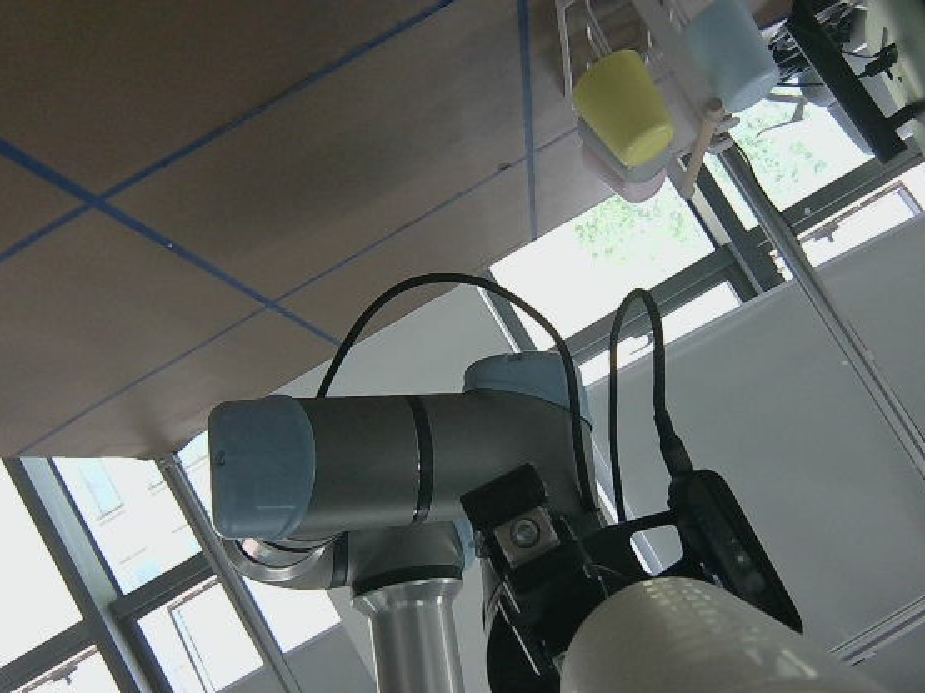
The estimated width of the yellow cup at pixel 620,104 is 6.8cm.
